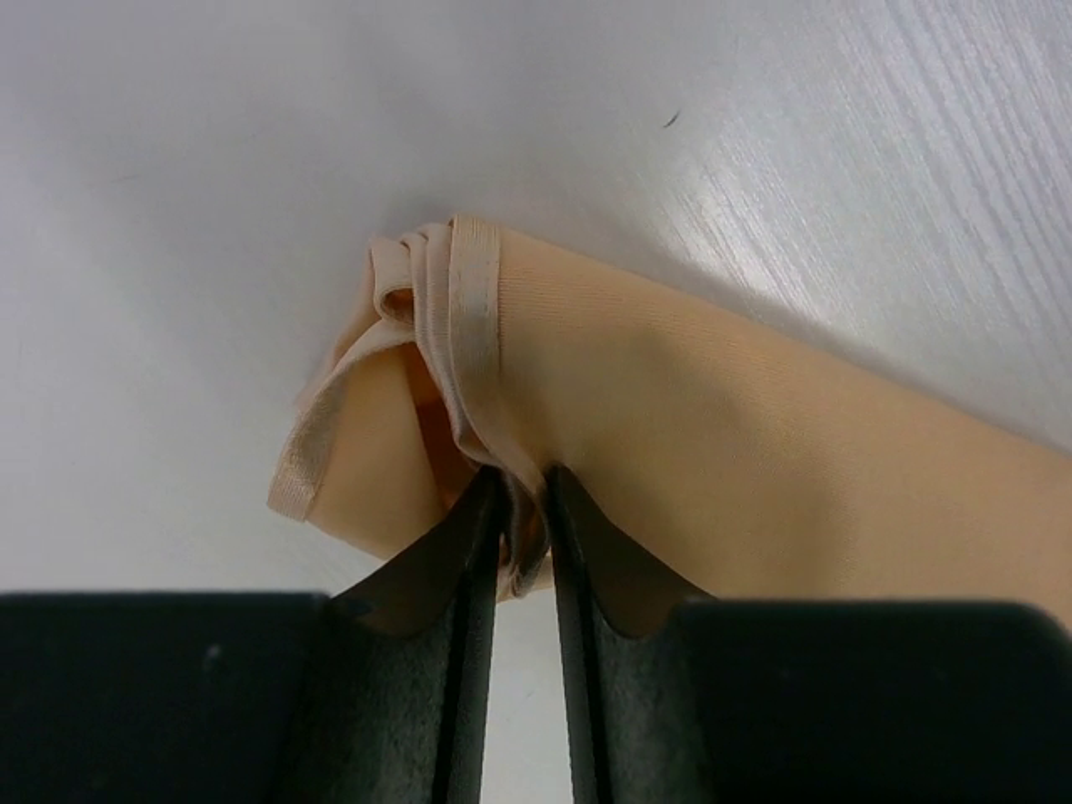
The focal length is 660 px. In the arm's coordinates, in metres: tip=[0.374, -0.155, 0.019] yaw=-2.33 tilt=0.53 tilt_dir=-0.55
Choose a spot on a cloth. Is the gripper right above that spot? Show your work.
Cloth: at (776, 469)
Going straight down, the gripper lands at: (522, 486)
Error right in the picture ≈ 0.057 m
Error up in the picture ≈ 0.006 m
Picture right, in the arm's axes = (cos(yaw), sin(yaw)) = (cos(-2.33), sin(-2.33)) = (-0.688, -0.725)
Picture up, in the arm's axes = (-sin(yaw), cos(yaw)) = (0.725, -0.688)
Move = error right × picture right + error up × picture up = 0.057 × (-0.688, -0.725) + 0.006 × (0.725, -0.688) = (-0.035, -0.045) m
Goal = tip + move = (0.374, -0.155) + (-0.035, -0.045) = (0.339, -0.200) m
Length of the move = √((-0.035)² + (-0.045)²) = 0.057 m
Lined up (within 0.02 m)? 0.057 ≥ 0.02, so no
